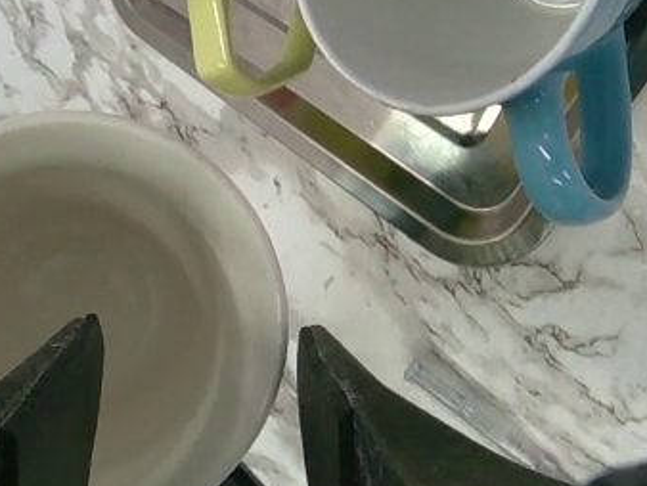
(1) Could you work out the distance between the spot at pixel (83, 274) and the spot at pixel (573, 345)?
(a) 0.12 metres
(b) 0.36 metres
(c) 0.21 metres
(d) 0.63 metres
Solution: (c)
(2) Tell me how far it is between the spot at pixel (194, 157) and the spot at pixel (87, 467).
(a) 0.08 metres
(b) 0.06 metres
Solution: (b)
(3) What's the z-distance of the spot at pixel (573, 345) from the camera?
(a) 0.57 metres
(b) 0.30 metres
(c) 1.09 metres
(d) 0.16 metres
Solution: (b)
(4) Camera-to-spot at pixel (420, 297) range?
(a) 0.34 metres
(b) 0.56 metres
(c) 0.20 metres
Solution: (a)
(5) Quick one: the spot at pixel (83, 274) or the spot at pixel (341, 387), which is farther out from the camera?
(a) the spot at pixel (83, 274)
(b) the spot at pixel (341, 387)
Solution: (a)
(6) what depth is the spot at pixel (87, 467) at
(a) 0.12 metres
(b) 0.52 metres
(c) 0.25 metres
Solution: (a)
